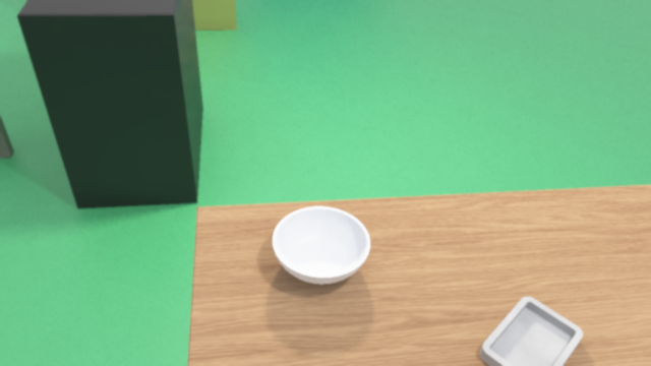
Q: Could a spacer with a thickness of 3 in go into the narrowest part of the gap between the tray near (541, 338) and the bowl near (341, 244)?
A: Yes
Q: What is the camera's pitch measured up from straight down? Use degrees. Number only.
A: 50
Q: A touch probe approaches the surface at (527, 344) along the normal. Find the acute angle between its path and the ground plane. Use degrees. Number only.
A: 90
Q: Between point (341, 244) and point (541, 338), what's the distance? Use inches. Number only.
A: 11
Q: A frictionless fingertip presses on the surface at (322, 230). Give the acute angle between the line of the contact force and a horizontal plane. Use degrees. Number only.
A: 46
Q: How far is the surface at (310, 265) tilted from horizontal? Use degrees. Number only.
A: 0
